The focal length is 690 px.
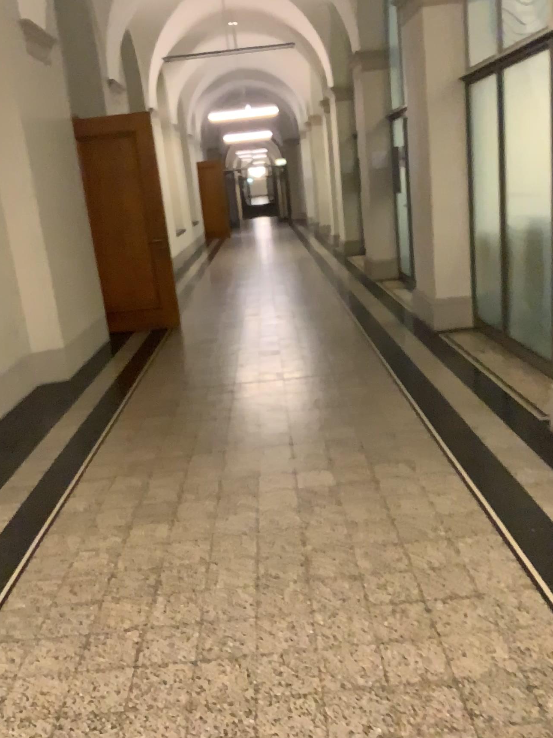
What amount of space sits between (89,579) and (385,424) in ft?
6.81

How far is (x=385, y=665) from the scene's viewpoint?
2.18m

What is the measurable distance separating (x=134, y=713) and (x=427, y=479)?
1.86m

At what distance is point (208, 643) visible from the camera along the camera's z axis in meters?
2.38

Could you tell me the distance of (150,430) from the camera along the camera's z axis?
14.8ft

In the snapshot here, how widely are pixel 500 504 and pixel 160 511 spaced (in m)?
1.59

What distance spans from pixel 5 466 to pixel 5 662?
197cm

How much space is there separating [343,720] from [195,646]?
1.98ft

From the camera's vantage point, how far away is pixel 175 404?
4946 millimetres

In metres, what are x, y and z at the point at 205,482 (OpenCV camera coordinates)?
(-0.38, 0.60, 3.66)

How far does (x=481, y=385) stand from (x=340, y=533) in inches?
83.5

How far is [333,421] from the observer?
4.38 metres

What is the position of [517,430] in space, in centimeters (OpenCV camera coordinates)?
(135, 35, 389)

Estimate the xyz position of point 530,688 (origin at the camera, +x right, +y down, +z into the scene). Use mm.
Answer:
(740, 932, 2044)

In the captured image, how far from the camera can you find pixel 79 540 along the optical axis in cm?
318

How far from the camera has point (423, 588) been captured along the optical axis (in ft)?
8.38

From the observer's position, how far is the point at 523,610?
2382 mm

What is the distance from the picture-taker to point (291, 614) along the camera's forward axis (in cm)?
249
